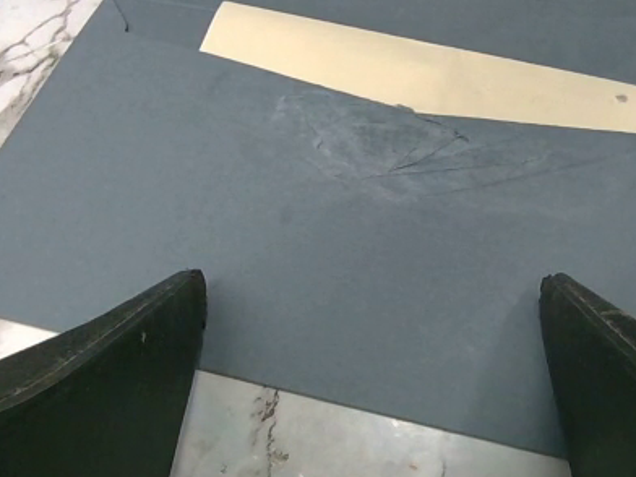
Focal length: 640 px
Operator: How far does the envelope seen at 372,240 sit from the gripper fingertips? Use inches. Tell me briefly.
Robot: The Euclidean distance from the gripper fingertips to the envelope seen at 372,240 is 0.6 in.
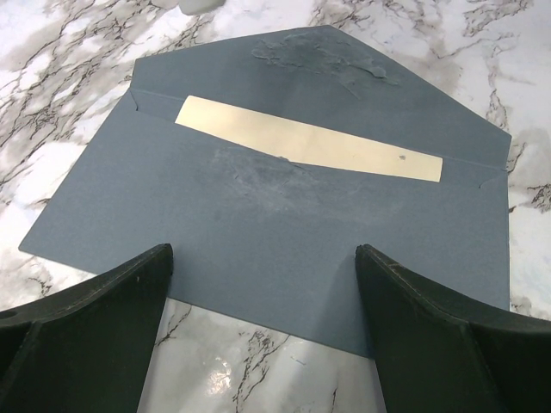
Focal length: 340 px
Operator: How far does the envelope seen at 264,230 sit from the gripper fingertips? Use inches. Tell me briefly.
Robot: The Euclidean distance from the gripper fingertips to the envelope seen at 264,230 is 0.5 in.
